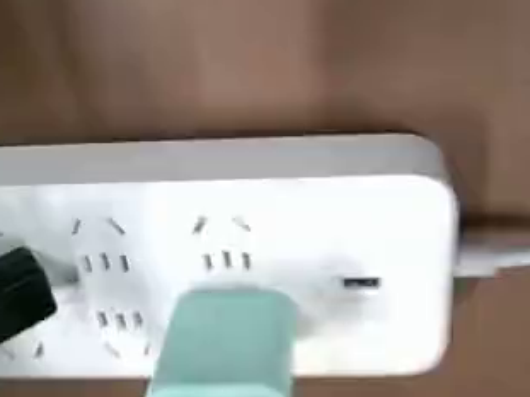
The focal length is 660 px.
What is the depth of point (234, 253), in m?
0.21
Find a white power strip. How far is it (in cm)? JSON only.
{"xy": [343, 222], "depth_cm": 20.5}
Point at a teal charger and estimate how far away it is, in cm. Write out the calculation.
Location: (225, 358)
Endpoints: (156, 367), (291, 371)
Apparent span = √((291 - 156)² + (371 - 367)²) = 135 px
Real span ≈ 4.0 cm
Distance = focal length × real span / apparent span = 660 × 4.0 / 135 = 19.6 cm
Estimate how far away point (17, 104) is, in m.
0.22
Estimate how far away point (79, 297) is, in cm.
22.5
